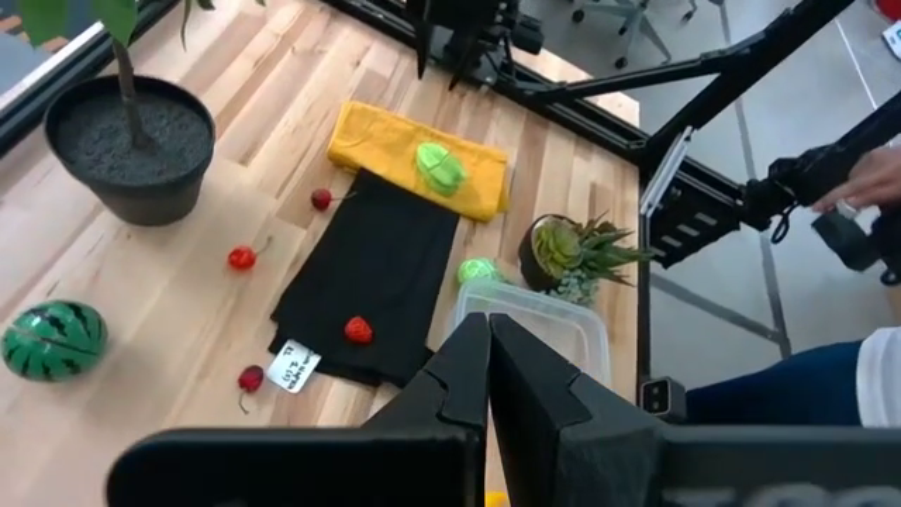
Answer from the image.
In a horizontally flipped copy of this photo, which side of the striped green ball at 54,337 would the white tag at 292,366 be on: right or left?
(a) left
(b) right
(a) left
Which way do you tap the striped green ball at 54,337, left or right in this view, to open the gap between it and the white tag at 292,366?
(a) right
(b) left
(b) left
